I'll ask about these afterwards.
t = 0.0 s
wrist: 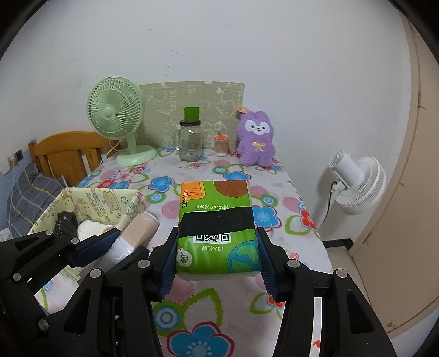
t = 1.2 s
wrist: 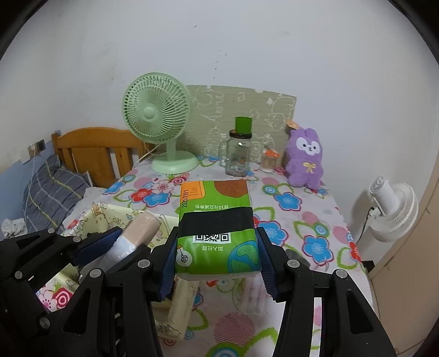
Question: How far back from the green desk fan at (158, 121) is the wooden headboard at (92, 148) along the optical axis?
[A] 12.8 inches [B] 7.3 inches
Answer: A

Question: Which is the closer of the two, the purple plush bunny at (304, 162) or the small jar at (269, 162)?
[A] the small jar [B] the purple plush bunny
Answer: B

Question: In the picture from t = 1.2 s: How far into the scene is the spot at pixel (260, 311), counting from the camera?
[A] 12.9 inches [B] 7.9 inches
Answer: B

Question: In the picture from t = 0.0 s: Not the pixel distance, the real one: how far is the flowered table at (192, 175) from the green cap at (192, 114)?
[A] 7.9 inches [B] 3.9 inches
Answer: A

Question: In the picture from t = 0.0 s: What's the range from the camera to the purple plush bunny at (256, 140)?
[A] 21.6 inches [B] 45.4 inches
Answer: A

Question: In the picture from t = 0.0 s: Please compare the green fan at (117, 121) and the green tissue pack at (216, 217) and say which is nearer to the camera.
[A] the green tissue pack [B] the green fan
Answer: A

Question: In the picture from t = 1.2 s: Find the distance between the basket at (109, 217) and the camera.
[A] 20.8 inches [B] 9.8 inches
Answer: B

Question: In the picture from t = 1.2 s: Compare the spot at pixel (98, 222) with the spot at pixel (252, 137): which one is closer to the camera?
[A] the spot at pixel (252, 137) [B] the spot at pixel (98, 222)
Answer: B

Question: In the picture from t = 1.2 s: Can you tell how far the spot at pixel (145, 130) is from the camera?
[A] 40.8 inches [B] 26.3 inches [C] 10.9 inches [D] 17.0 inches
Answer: D

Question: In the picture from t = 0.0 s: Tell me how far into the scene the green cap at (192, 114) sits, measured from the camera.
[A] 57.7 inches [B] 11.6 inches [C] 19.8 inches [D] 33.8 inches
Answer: C

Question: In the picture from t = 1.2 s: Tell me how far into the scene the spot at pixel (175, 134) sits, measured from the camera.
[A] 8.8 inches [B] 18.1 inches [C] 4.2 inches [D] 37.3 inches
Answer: B

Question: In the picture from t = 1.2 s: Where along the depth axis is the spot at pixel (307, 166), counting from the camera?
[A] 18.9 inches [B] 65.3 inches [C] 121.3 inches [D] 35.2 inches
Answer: A

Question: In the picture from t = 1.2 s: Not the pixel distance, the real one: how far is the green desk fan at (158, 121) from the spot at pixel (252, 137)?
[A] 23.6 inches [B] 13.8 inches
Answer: B

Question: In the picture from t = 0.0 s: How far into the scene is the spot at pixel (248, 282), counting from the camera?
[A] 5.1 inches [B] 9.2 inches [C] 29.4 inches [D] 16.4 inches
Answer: B

